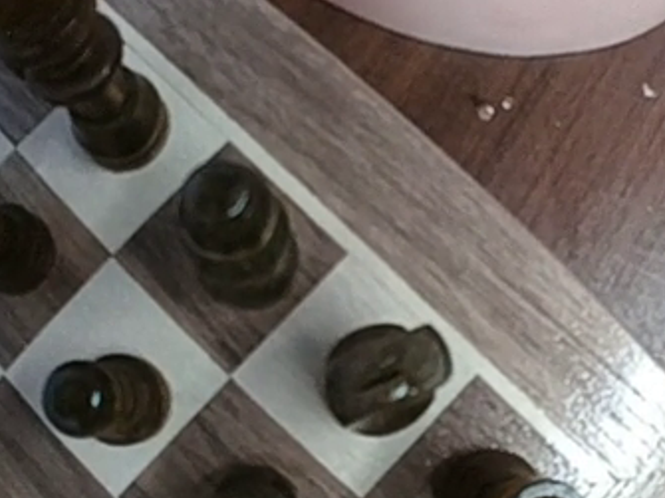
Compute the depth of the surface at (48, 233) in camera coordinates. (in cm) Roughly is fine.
Depth: 11 centimeters.
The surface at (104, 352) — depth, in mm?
The surface at (104, 352) sits about 112 millimeters away.
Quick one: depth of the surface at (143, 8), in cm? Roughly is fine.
Looks like 13 centimeters.
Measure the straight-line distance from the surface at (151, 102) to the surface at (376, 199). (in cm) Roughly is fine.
The distance is about 4 centimeters.
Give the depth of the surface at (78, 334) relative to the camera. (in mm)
Approximately 113 millimeters.
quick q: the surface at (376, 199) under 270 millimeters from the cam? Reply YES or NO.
YES
